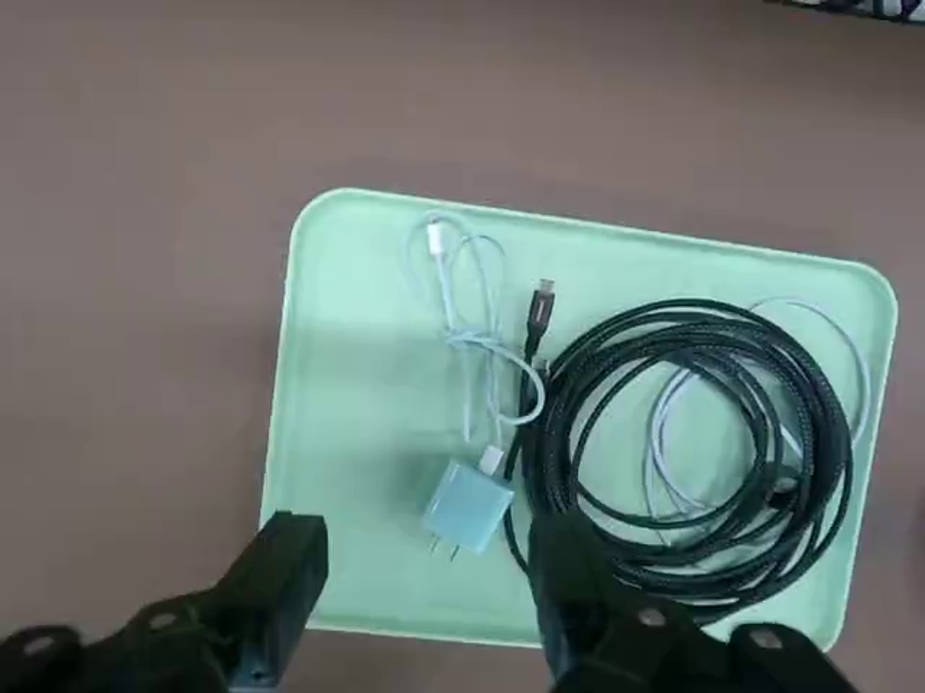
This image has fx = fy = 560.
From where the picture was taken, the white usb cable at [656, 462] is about 0.353 metres away.
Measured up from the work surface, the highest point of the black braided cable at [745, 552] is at 0.028 metres.
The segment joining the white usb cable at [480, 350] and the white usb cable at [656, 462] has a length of 0.133 metres.
